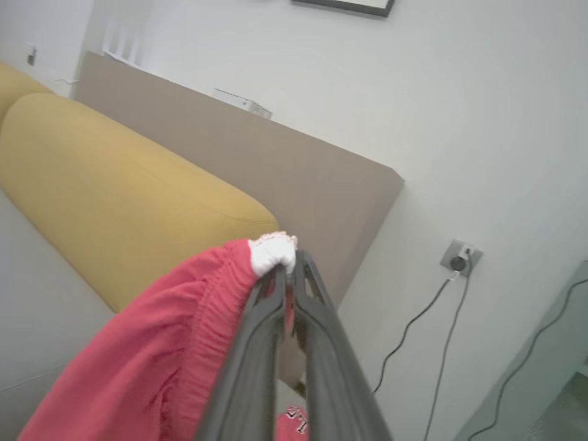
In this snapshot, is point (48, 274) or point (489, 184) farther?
point (489, 184)

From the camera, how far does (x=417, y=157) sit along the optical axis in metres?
0.935

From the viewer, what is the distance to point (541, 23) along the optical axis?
800 millimetres

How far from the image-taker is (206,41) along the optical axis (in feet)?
4.465

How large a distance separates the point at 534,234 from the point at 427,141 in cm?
38.5

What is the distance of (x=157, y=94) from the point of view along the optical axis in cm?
116.3

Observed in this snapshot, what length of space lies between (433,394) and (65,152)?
1355 mm

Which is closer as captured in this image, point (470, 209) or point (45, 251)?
point (45, 251)

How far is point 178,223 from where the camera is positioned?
0.661 metres

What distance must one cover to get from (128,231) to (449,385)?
1003mm

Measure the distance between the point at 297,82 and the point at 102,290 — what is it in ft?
3.118

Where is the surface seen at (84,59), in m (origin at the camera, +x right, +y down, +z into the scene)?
(-1.008, -0.778, 1.410)

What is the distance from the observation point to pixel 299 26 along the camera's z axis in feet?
3.763

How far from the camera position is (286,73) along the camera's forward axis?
3.834 ft

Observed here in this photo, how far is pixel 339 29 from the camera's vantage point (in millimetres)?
1075

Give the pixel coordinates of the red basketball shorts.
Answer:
(164, 354)

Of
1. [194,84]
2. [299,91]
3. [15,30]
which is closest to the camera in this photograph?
[299,91]

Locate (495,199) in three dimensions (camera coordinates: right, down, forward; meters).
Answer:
(0.560, -0.057, 0.837)
